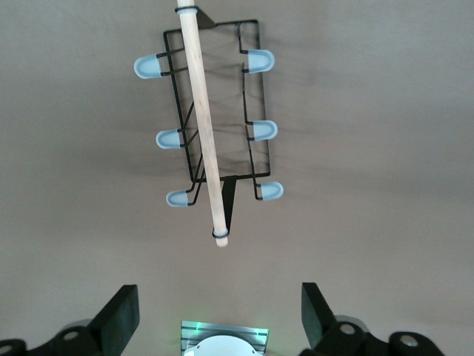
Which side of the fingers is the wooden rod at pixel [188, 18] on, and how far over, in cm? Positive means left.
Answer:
+3.0
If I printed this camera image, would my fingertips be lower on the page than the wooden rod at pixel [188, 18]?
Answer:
yes
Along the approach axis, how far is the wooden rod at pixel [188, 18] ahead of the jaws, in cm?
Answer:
7.8
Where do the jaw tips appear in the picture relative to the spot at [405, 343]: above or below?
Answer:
above
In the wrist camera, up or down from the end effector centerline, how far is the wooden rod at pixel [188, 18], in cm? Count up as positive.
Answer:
+18.5
